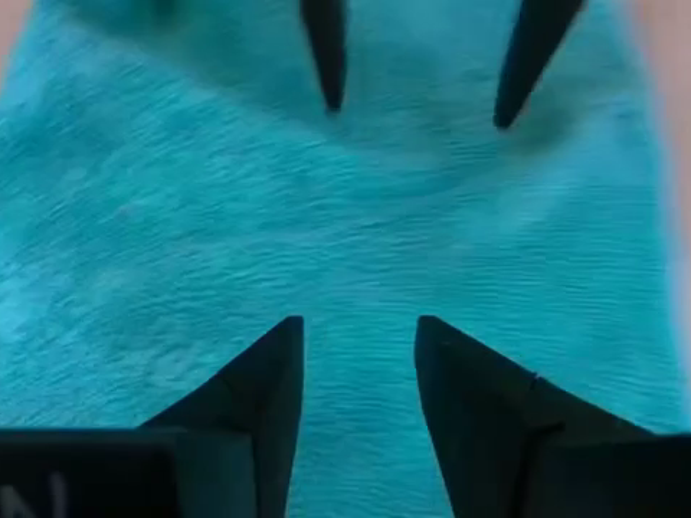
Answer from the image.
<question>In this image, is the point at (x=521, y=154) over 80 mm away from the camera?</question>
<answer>yes</answer>
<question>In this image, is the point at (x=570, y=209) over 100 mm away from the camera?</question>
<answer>yes</answer>
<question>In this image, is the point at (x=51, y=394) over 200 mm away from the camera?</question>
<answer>no</answer>
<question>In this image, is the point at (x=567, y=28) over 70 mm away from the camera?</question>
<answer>yes</answer>
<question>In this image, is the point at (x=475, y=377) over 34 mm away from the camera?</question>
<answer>yes</answer>
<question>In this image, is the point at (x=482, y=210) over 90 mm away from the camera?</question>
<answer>yes</answer>
